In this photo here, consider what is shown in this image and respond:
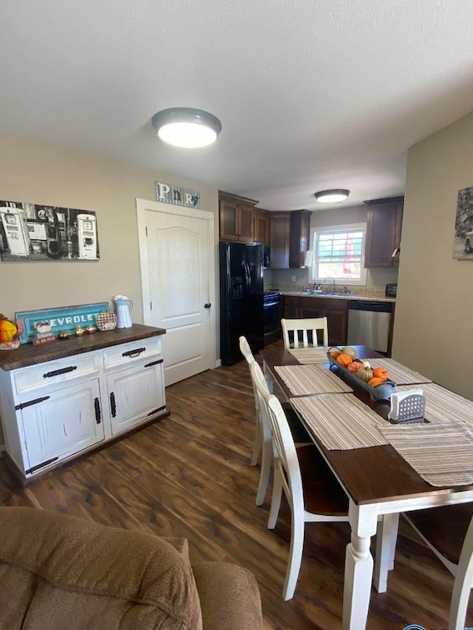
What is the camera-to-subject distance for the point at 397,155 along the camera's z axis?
251 centimetres

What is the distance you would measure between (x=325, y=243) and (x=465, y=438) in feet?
14.6

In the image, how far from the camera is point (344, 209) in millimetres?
4812

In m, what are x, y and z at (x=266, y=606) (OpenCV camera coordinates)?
(0.13, 1.22, 1.24)

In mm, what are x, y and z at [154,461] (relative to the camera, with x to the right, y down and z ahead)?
(-593, 1058, 2139)

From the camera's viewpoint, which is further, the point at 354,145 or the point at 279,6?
the point at 354,145

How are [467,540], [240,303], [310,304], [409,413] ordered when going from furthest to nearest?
[310,304]
[240,303]
[409,413]
[467,540]

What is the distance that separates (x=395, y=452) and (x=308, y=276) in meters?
4.58

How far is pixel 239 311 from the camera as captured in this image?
402 cm

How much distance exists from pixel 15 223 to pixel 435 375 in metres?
3.37

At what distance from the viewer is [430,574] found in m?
1.36

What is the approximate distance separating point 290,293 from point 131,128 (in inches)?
143

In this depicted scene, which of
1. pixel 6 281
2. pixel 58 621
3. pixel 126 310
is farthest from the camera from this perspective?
pixel 126 310

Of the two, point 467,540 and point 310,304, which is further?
point 310,304

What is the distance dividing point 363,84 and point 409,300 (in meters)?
1.68

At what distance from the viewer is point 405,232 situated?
249 centimetres

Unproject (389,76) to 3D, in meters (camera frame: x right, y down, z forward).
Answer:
(0.79, -1.24, 1.45)

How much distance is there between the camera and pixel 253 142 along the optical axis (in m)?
2.23

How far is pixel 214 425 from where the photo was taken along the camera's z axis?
8.51ft

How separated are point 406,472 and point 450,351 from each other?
60.0 inches

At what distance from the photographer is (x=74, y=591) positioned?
51cm

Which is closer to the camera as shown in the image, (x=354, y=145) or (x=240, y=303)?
(x=354, y=145)

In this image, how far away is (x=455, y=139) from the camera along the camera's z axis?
76.6 inches
